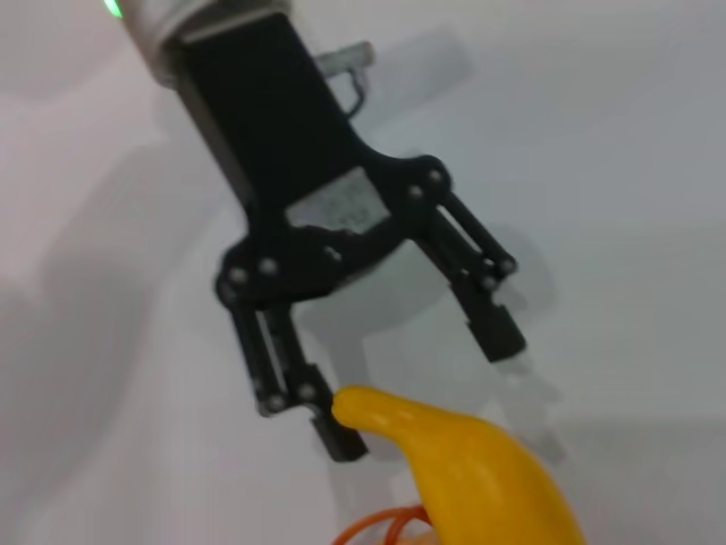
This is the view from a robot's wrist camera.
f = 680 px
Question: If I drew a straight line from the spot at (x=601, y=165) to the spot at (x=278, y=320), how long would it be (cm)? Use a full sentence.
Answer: In the real scene, the spot at (x=601, y=165) and the spot at (x=278, y=320) are separated by 21.3 cm, point to point.

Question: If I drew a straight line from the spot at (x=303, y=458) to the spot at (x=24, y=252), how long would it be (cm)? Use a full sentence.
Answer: In the real scene, the spot at (x=303, y=458) and the spot at (x=24, y=252) are separated by 17.9 cm, point to point.

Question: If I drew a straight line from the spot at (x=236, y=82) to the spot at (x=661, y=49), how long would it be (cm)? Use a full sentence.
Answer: In the real scene, the spot at (x=236, y=82) and the spot at (x=661, y=49) are separated by 27.5 cm, point to point.

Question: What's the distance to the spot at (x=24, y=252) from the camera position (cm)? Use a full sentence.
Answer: From the lens, the spot at (x=24, y=252) is about 34.3 cm away.

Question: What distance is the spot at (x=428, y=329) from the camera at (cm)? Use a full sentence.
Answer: The camera sees the spot at (x=428, y=329) at a depth of 30.4 cm.

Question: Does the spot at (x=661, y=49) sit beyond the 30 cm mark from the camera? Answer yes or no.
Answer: yes

